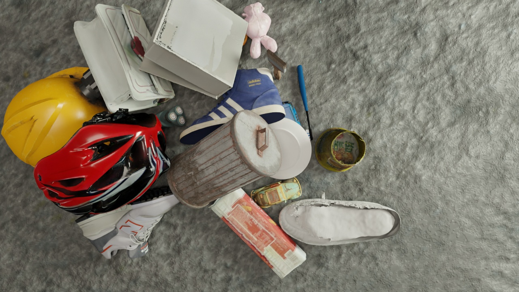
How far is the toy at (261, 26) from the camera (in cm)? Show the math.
Edges: (247, 6), (259, 57)
True span parallel to the image plane ≈ 11.3 cm
Span in the image = sqrt((259 - 247)^2 + (57 - 6)^2) = 52 px
Focal length ≈ 370 px
Distance from the camera = focal length * true span / span in the image = 370 * 11.3 / 52 = 80.4 cm
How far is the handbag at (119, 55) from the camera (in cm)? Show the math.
Edges: (96, 4), (148, 108)
True span parallel to the image plane ≈ 23.4 cm
Span in the image = sqrt((148 - 96)^2 + (108 - 4)^2) = 116 px
Distance from the camera = focal length * true span / span in the image = 370 * 23.4 / 116 = 74.6 cm
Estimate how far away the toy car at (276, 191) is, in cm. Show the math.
Edges: (253, 199), (300, 184)
True span parallel to the image plane ≈ 10.7 cm
Span in the image = sqrt((300 - 253)^2 + (199 - 184)^2) = 49 px
Distance from the camera = focal length * true span / span in the image = 370 * 10.7 / 49 = 80.8 cm
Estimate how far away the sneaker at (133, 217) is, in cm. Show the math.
Edges: (84, 236), (178, 200)
True span parallel to the image plane ≈ 21.2 cm
Span in the image = sqrt((178 - 84)^2 + (236 - 200)^2) = 101 px
Distance from the camera = focal length * true span / span in the image = 370 * 21.2 / 101 = 77.7 cm
